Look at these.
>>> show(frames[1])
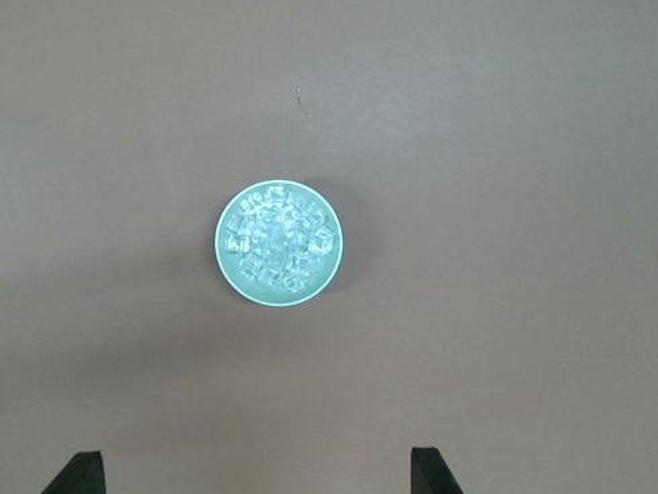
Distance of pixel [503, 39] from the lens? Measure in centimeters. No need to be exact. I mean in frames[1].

Approx. 58cm.

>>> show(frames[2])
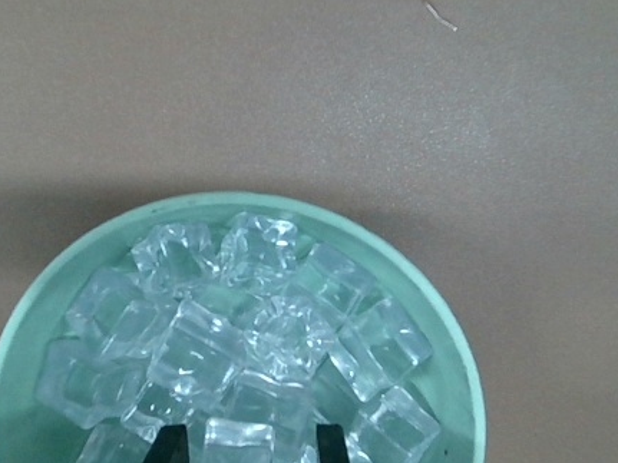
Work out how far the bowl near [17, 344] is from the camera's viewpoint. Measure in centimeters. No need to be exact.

Approx. 15cm.

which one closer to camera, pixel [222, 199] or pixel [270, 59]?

Pixel [222, 199].

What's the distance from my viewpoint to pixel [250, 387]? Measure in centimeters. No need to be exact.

Approx. 17cm.

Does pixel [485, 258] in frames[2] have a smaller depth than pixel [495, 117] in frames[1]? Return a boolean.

True

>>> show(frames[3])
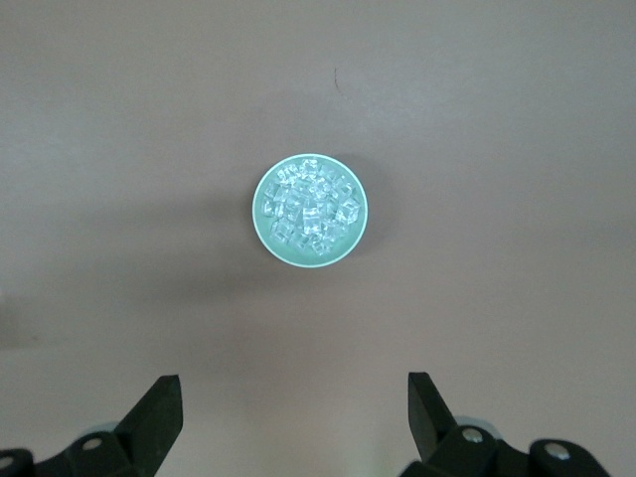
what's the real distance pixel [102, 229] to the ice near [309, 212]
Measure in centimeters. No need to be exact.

Approx. 28cm.

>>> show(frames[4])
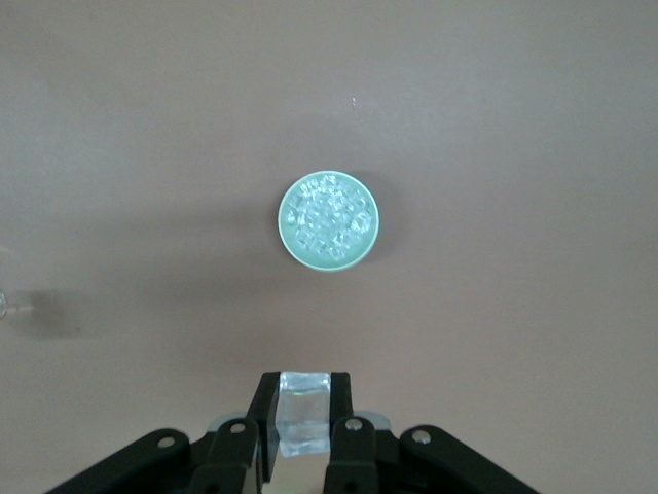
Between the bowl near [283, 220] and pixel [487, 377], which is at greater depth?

Pixel [487, 377].

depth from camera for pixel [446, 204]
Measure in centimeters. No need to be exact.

Approx. 57cm.

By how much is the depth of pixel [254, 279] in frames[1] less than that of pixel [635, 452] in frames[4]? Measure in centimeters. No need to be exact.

9cm.

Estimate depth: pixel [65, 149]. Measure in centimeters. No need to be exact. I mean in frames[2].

Approx. 19cm.

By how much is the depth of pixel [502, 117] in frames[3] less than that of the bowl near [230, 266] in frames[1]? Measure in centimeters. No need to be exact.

9cm.

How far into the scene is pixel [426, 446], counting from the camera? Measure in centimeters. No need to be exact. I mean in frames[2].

Approx. 17cm.

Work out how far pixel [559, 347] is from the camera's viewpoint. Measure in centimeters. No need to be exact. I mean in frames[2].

Approx. 20cm.

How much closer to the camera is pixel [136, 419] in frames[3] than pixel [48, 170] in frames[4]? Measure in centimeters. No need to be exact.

46cm.

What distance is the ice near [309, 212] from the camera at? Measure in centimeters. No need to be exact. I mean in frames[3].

Approx. 47cm.

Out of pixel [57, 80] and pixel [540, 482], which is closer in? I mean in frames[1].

Pixel [57, 80].

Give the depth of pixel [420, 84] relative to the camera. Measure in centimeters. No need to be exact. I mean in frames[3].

Approx. 46cm.

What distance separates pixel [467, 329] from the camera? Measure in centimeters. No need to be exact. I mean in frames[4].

Approx. 61cm.

